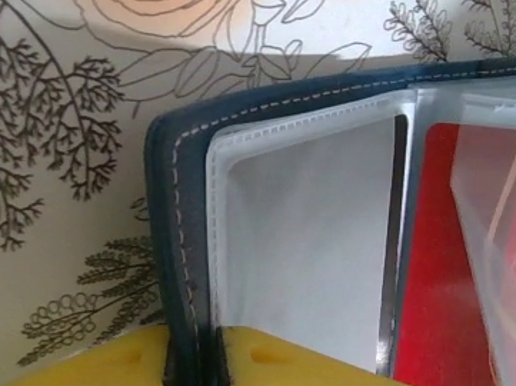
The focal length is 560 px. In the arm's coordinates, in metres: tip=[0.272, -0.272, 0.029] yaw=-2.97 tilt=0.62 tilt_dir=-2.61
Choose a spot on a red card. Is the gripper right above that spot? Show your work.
Red card: at (453, 278)
Spot straight below the gripper: (197, 352)
Offset right in the image: about 0.070 m
Offset up in the image: about -0.006 m (measured in the arm's xy plane; from this camera angle, the point appears above the landing spot)
Image right, in the arm's axes = (cos(yaw), sin(yaw)) = (cos(-2.97), sin(-2.97)) = (-0.985, -0.171)
Image up, in the arm's axes = (-sin(yaw), cos(yaw)) = (0.171, -0.985)
Move = offset right * image right + offset up * image up = 0.070 * (-0.985, -0.171) + (-0.006) * (0.171, -0.985) = (-0.070, -0.006) m
Goal = tip + move = (0.272, -0.272) + (-0.070, -0.006) = (0.202, -0.278) m
Distance to move = sqrt((-0.070)^2 + (-0.006)^2) = 0.070 m
Lined up (within 0.02 m)? 0.070 >= 0.02, so no
